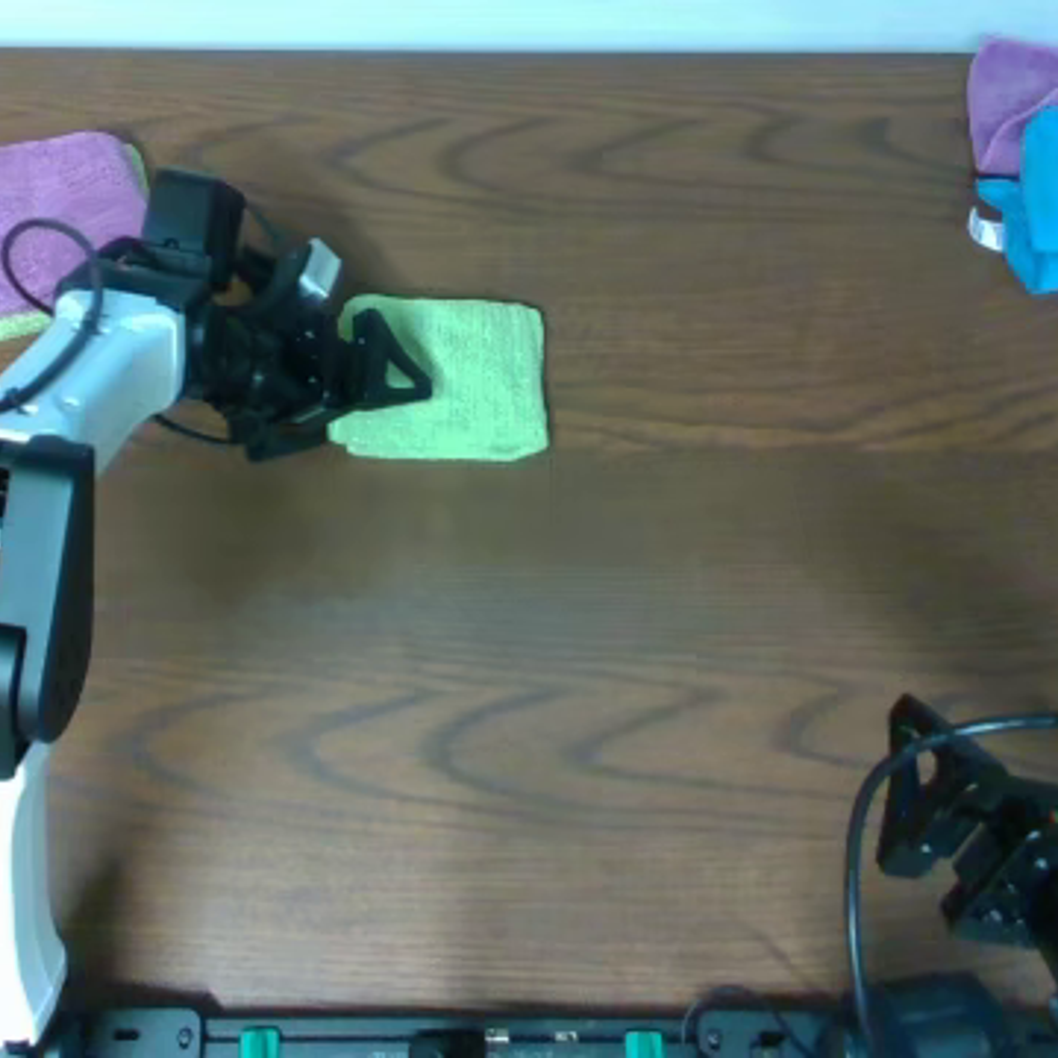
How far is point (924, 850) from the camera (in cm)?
53.4
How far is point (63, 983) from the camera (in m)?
0.702
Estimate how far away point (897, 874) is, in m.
0.552
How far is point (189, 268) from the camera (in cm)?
77.9
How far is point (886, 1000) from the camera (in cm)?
69.9
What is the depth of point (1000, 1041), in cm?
67.7
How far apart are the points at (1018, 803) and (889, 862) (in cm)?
6.0
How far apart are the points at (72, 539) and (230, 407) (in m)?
0.322
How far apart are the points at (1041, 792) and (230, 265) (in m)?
0.532
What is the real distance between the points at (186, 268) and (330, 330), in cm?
10.8
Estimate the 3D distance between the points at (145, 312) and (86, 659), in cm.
19.4
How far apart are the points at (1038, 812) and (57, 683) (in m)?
0.385
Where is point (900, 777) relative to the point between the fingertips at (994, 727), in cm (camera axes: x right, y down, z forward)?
-5.5, 1.6, -3.5
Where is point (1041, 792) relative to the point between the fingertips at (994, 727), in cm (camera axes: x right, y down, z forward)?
-2.2, 1.1, -9.2
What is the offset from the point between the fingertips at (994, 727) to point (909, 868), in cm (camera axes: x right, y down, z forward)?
-5.9, 4.9, -5.7
